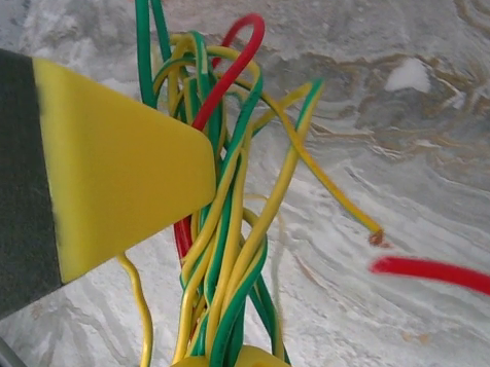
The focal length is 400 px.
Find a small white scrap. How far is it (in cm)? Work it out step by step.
Location: (411, 74)
Edge pixels: (391, 74), (427, 76)
Size in pixels = √((427 - 391)² + (76 - 74)²) = 36 px
Real size ≈ 1.7 cm
Distance = focal length · real size / size in pixels = 400 · 1.7 / 36 = 18.9 cm
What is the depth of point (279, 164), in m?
0.24
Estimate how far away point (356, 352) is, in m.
0.20
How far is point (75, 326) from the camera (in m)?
0.35
